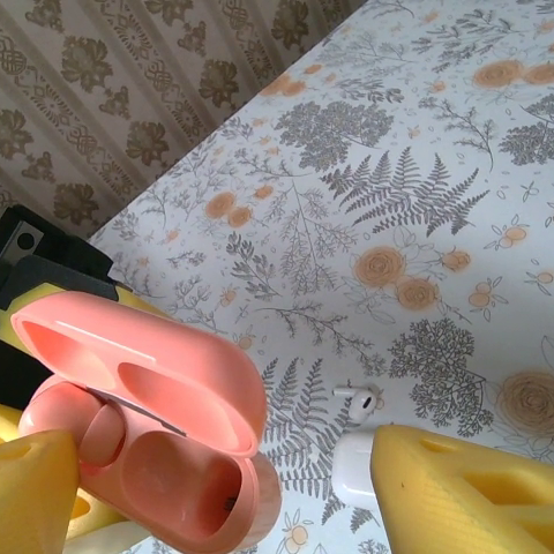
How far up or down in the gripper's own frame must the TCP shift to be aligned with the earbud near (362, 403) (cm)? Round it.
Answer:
13 down
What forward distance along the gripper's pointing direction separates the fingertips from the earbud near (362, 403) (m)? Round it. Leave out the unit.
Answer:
0.17
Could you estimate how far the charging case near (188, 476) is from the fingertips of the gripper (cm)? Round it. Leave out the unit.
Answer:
1
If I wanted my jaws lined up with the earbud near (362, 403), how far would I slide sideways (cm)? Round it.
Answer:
10 to the right
